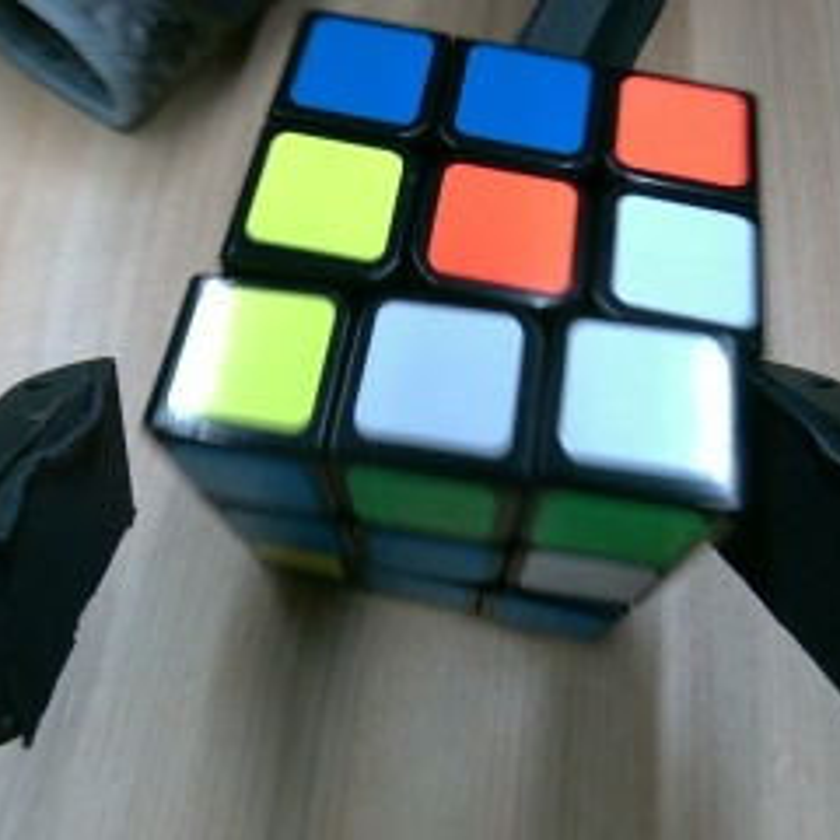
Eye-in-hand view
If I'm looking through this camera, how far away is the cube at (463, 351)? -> I'd say 6.9 cm.
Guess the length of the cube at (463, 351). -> Around 7.4 cm, longest side.
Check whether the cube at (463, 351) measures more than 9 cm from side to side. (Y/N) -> N
